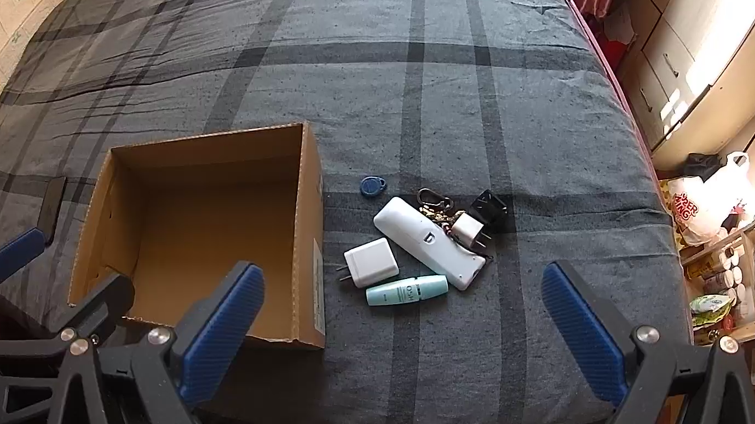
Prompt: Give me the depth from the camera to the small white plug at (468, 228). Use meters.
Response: 0.378 meters.

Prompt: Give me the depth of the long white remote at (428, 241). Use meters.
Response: 0.375 meters.

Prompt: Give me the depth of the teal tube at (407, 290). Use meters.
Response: 0.339 meters.

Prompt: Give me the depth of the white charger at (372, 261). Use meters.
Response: 0.356 meters.

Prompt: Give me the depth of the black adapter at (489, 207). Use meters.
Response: 0.384 meters.

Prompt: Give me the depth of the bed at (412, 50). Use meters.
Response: 0.570 meters.

